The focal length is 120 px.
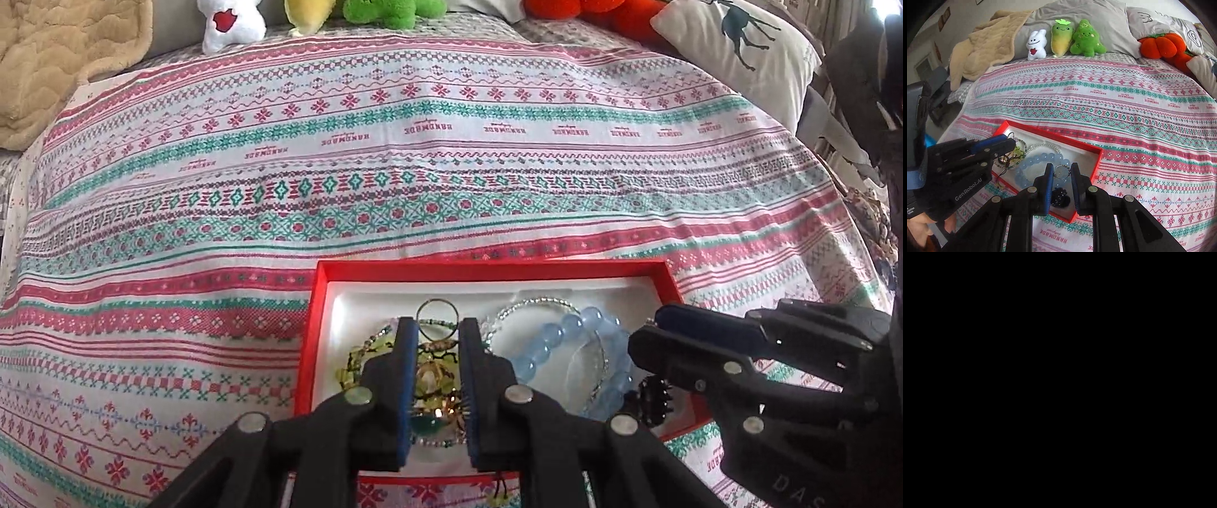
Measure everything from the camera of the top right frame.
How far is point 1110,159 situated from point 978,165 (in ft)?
0.589

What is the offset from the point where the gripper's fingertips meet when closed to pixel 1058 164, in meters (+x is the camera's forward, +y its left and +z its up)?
(0.024, 0.007, 0.000)

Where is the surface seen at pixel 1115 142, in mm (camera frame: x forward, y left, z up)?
(186, -89, -11)

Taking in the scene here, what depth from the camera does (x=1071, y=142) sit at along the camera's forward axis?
6.16 inches

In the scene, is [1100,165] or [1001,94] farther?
[1001,94]

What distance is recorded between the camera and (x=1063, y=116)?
0.760 ft

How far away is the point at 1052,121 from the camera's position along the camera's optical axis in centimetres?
23.5

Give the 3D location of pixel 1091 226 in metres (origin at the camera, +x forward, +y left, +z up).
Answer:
(0.123, -0.039, -0.119)

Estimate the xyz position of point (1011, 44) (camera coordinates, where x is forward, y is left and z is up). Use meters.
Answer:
(0.524, 0.311, 0.565)

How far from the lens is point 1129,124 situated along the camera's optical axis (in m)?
0.209

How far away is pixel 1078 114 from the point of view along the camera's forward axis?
23.1 centimetres

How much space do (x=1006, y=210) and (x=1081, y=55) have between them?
0.611m

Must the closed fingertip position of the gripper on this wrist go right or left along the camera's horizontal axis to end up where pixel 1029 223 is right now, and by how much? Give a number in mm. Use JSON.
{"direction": "left", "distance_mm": 19}

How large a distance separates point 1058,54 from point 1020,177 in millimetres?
558

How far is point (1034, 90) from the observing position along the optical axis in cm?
33.4

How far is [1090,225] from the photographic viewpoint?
12.4 centimetres

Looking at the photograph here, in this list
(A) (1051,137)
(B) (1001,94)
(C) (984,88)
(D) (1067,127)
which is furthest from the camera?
(C) (984,88)

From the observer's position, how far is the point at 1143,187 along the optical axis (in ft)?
0.434

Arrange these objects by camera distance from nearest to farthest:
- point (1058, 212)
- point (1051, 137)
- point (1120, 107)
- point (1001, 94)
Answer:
point (1058, 212) → point (1051, 137) → point (1120, 107) → point (1001, 94)

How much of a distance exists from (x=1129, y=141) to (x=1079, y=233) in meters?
0.163

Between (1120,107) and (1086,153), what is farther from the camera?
(1120,107)

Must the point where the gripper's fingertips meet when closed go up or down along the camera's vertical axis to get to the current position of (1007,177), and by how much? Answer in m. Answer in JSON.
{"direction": "down", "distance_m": 0.021}

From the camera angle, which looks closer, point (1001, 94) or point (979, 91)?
point (1001, 94)

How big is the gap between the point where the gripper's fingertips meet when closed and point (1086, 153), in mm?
38

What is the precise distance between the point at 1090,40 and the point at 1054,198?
57.0 centimetres

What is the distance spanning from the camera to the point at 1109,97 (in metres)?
0.260

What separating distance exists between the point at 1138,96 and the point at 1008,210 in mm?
320
